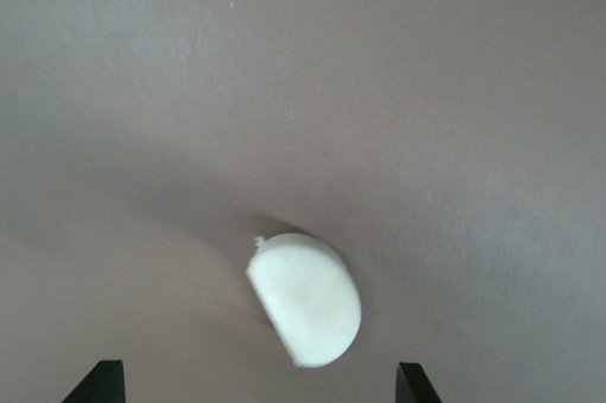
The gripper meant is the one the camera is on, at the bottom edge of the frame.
Operator: By how much, and which way, is the bun at x=305, y=299 off to the side of the gripper in centimeters?
Robot: right by 1.8 cm
Operator: What's the camera's distance to the bun at x=305, y=299?
A: 22.2 cm
B: 12.6 cm
Robot: A
Operator: Vertically, in the tool's frame, how far is it from the tool tip's line to the bun at x=305, y=299 in centimeters?
Robot: up by 1.6 cm
